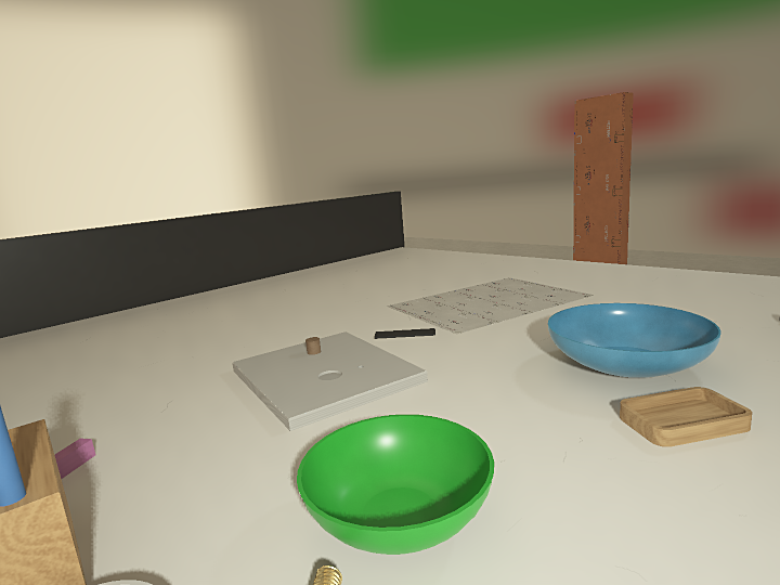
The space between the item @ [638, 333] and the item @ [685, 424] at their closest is 22 mm.
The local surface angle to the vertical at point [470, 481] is 39 degrees.
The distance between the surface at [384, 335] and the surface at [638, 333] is 336 mm.
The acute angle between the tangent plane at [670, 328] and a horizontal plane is 49 degrees.
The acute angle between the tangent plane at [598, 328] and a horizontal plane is 41 degrees.
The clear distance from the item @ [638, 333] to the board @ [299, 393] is 146 mm.
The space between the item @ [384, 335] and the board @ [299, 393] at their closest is 32 mm.
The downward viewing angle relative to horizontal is 14 degrees.
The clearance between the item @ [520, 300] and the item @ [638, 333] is 139 mm.
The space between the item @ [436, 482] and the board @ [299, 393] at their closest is 104 mm.
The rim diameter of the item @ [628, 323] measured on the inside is 168 mm.
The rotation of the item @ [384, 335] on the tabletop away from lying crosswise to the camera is 3 degrees.
